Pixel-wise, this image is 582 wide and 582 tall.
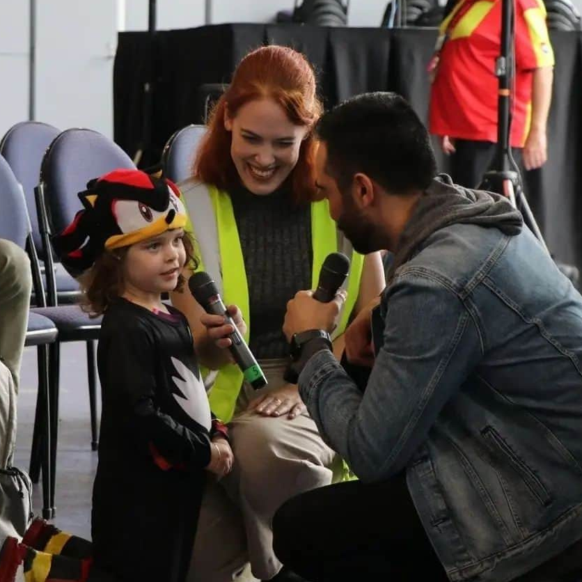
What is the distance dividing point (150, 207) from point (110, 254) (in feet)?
0.39

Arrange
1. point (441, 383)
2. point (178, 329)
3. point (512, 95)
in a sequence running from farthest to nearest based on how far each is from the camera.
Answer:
point (512, 95), point (178, 329), point (441, 383)

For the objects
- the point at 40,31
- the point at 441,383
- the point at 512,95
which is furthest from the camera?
the point at 40,31

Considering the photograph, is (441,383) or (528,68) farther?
(528,68)

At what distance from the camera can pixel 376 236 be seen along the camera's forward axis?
358cm

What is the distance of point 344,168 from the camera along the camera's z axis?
3.50 meters

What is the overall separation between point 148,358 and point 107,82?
36.3 feet

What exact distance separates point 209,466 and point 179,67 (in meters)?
7.39

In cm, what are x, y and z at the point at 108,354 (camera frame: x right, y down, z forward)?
(-31, 11, 416)

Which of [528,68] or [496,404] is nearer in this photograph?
[496,404]

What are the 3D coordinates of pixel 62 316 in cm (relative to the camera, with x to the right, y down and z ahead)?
(-53, 6, 576)

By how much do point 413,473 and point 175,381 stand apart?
0.83 metres

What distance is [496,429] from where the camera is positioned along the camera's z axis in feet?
11.3

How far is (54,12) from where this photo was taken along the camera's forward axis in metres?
14.8

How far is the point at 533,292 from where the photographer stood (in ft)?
11.2

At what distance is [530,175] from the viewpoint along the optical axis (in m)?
11.1

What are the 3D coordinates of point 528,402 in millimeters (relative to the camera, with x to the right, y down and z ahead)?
(330, 154, 3440)

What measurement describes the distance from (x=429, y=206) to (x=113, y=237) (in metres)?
0.85

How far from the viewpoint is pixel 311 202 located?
479cm

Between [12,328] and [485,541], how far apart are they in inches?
72.2

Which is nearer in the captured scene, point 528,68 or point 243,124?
point 243,124

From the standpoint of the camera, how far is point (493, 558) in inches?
135

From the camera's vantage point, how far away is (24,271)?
510 centimetres
